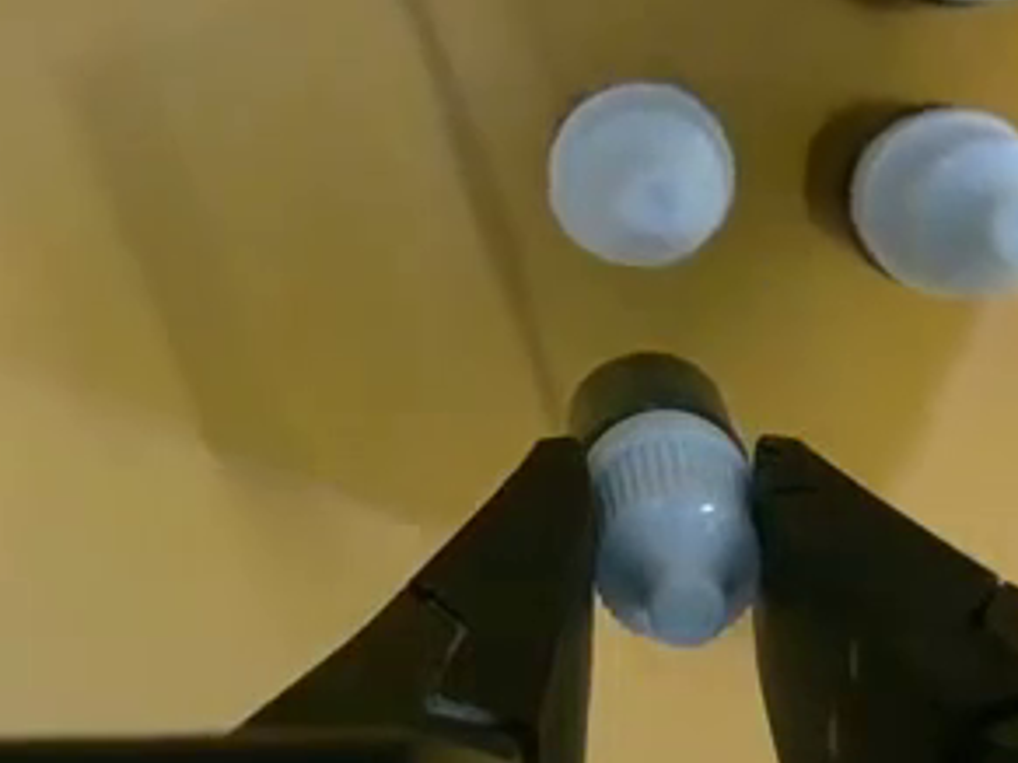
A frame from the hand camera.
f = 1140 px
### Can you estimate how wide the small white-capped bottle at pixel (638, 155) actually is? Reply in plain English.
To fit around the small white-capped bottle at pixel (638, 155), the fingers should spread 0.7 inches.

